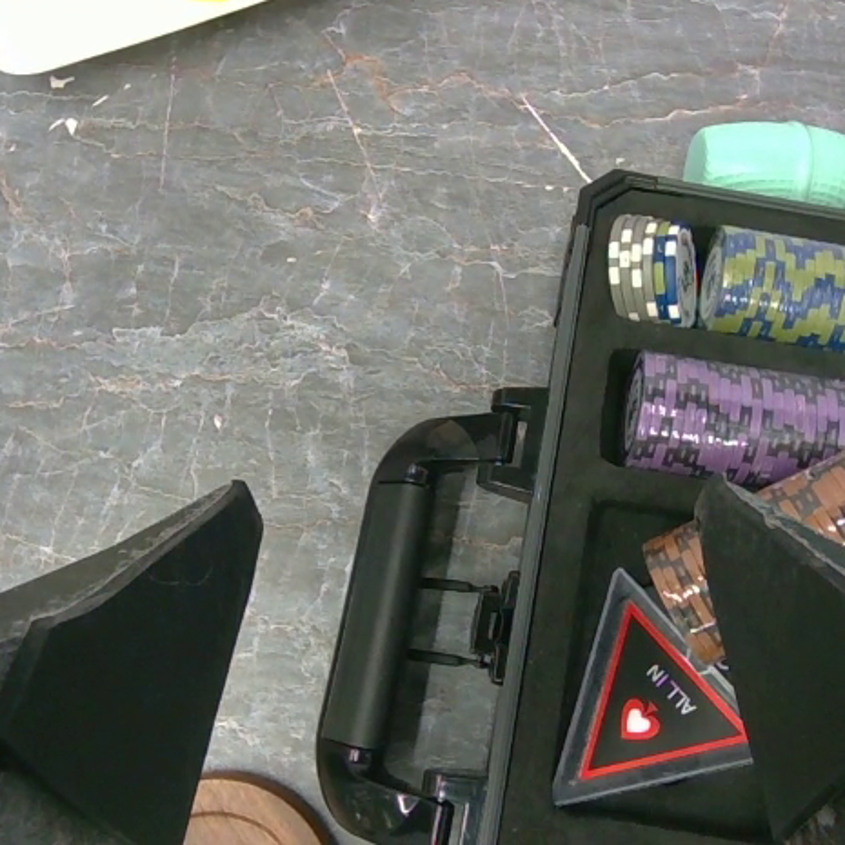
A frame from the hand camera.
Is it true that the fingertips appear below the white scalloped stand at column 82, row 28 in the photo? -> yes
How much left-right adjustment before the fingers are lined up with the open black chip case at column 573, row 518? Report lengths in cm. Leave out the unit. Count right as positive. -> 2.9
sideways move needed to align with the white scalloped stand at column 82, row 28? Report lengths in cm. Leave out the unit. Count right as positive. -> -17.9
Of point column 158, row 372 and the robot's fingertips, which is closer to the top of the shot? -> point column 158, row 372
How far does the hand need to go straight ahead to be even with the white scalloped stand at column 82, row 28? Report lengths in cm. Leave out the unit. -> 27.3
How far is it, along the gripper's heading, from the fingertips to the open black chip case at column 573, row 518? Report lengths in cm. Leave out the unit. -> 4.8
